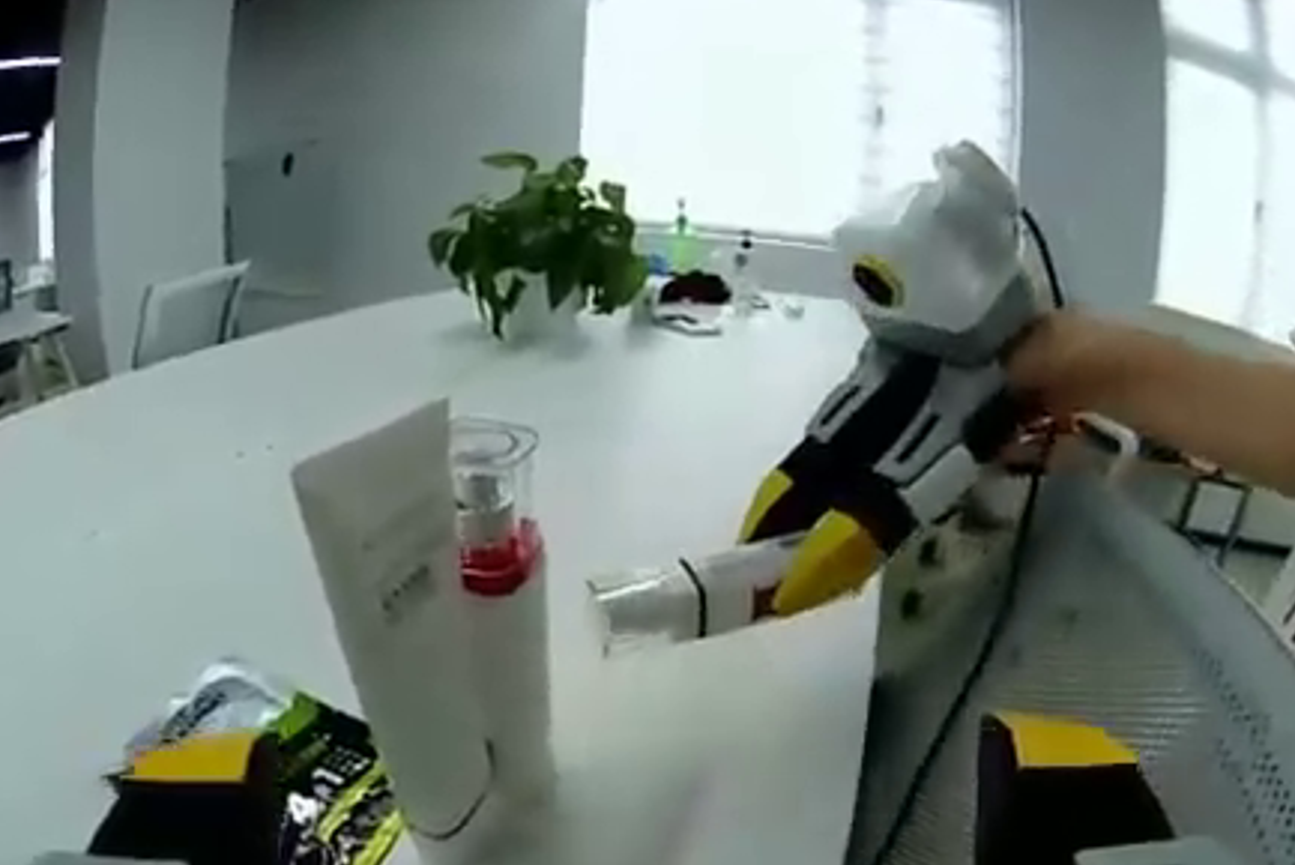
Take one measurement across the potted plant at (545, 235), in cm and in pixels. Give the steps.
Real size ≈ 36.5 cm
Opposite edges: (431, 260), (630, 217)
Size in the image = √((630 - 431)² + (260 - 217)²) = 204 px
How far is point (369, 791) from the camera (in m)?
0.24
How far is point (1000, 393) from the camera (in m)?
0.22
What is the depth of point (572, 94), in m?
2.35
